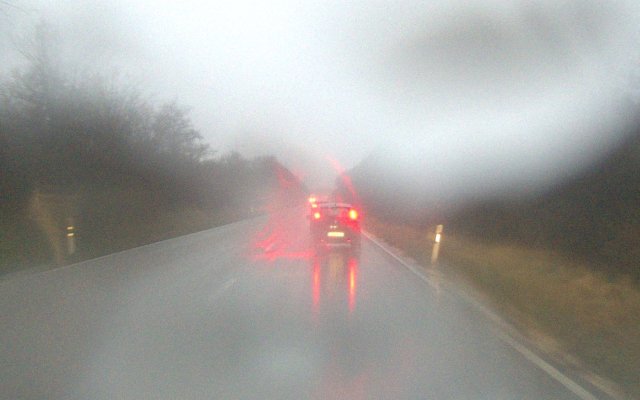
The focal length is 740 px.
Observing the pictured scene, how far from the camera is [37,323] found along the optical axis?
8.85 meters

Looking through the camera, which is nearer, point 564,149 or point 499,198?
point 564,149

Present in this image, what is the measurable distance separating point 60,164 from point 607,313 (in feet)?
75.8

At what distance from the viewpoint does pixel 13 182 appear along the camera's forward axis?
24710 millimetres

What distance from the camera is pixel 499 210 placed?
29085 mm

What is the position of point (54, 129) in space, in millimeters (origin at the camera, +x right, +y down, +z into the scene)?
(-10210, -2586, 28723)

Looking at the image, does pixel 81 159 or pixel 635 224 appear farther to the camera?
pixel 81 159

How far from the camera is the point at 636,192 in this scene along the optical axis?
59.4ft

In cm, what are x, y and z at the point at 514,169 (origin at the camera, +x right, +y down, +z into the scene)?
(771, -113, 2901)

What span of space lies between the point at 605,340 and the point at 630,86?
39.6 ft

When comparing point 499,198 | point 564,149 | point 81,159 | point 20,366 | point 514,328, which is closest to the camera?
point 20,366

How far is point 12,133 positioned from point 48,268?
44.1 ft

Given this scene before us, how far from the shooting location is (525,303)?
10.7 metres

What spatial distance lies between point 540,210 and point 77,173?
1915 cm

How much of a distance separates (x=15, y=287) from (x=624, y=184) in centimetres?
1422

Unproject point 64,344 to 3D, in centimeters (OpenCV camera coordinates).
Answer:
(-265, 143, 774)

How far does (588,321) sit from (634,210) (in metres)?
8.95

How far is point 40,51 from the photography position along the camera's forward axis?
108 ft

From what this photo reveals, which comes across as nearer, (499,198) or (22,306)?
(22,306)

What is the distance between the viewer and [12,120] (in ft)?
89.7

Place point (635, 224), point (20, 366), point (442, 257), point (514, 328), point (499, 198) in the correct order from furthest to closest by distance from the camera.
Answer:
1. point (499, 198)
2. point (442, 257)
3. point (635, 224)
4. point (514, 328)
5. point (20, 366)

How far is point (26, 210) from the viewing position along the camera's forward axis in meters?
26.2

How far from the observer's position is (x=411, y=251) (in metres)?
18.9
